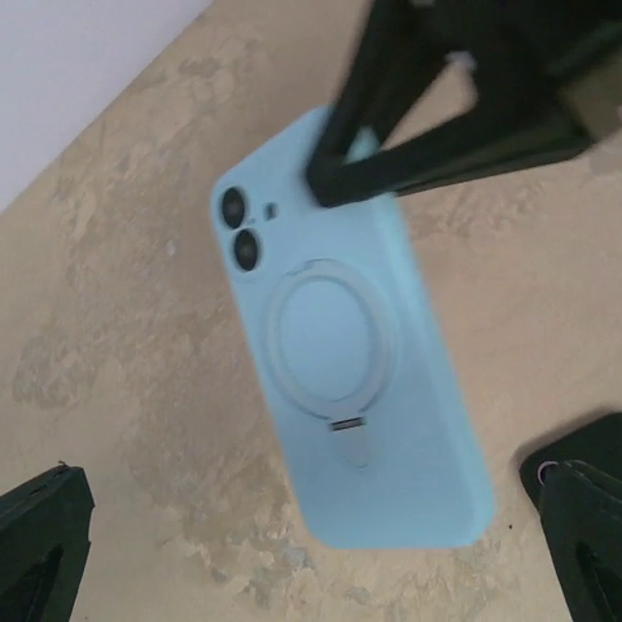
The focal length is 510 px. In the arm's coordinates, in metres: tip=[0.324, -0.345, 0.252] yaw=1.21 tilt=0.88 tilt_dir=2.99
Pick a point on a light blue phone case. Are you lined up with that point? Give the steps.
Light blue phone case: at (382, 456)
Going straight down, the gripper lands at: (379, 508)
Gap right in the image: about 0.003 m
Gap up in the image: about 0.016 m
Image right, in the arm's axes = (cos(yaw), sin(yaw)) = (cos(1.21), sin(1.21)) = (0.353, 0.936)
Image up, in the arm's axes = (-sin(yaw), cos(yaw)) = (-0.936, 0.353)
Move = gap right * image right + gap up * image up = 0.003 * (0.353, 0.936) + 0.016 * (-0.936, 0.353) = (-0.014, 0.008) m
New position = tip + move = (0.324, -0.345) + (-0.014, 0.008) = (0.310, -0.337) m
Length of the move = sqrt((-0.014)^2 + 0.008^2) = 0.016 m
Lined up (within 0.02 m)? 0.016 < 0.02, so yes
